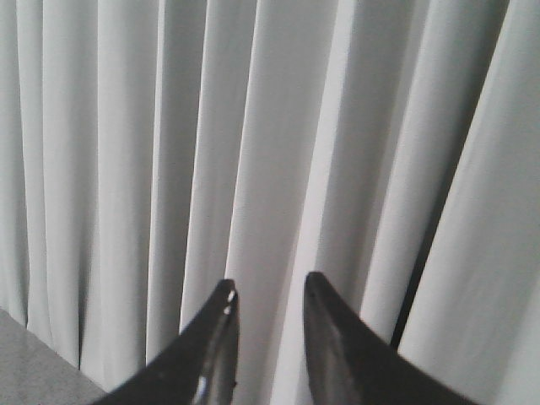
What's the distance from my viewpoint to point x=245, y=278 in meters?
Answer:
Approximately 0.606 m.
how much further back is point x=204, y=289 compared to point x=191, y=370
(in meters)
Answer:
Looks like 0.613 m.
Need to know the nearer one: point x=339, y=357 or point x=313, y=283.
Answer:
Point x=339, y=357.
